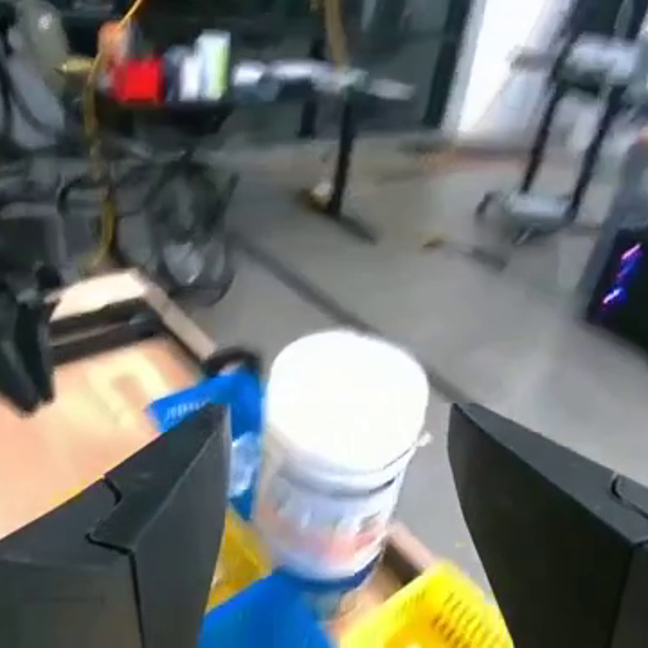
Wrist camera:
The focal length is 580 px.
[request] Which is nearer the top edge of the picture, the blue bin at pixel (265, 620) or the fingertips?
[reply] The fingertips are closer to the top edge than the blue bin at pixel (265, 620).
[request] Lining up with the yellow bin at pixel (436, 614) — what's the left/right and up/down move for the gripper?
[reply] You point straight at the yellow bin at pixel (436, 614) after moving 3.9 in right and 12.4 in down.
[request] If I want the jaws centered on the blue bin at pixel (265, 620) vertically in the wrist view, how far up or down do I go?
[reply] The tool-frame vertical offset from the gripper line to the blue bin at pixel (265, 620) comes out to 11.8 in down.
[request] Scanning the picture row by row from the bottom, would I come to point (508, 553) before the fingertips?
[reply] Yes.
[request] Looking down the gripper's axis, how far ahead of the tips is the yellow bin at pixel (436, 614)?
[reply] The approach-axis offset between the TCP and the yellow bin at pixel (436, 614) is 9.7 in.
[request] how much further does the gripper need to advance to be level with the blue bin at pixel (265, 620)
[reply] The remaining forward travel before the fingers are even with the blue bin at pixel (265, 620) is 9.0 in.
